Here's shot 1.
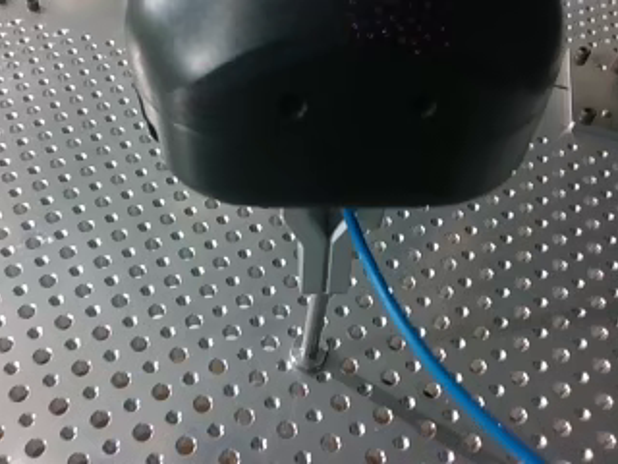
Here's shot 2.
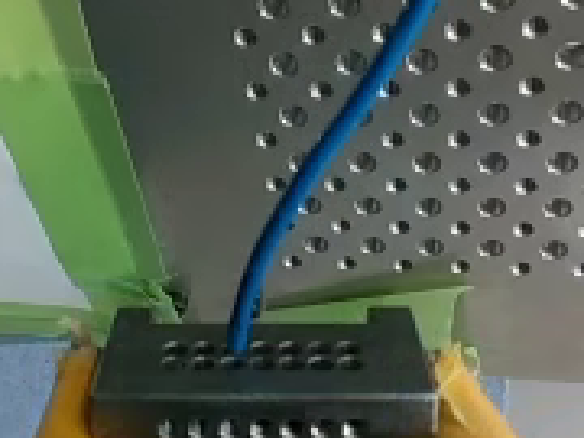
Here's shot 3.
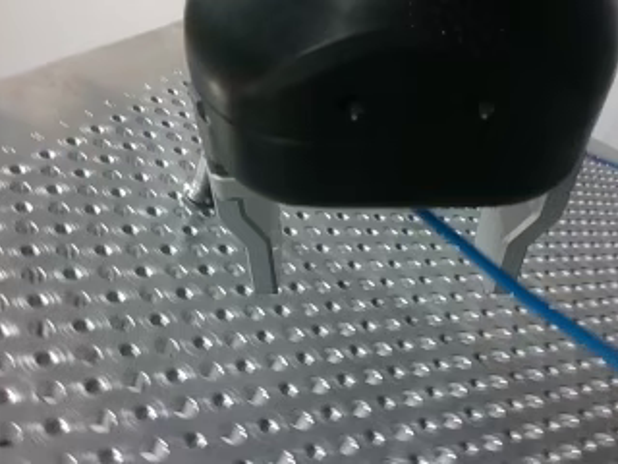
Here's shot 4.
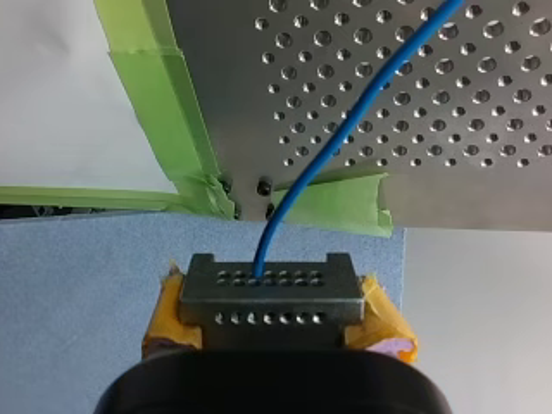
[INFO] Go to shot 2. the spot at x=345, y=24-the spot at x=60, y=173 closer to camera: The spot at x=345, y=24.
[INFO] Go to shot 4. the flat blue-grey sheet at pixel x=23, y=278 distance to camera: 0.478 m.
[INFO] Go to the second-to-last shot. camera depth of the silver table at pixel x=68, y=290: 0.238 m.
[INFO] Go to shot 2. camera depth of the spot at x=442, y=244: 0.344 m.
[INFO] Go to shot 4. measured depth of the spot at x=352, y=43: 0.271 m.
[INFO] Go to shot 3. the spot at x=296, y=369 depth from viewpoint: 0.248 m.
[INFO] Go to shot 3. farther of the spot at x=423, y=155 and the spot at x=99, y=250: The spot at x=99, y=250.
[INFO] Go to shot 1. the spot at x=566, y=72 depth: 0.468 m.
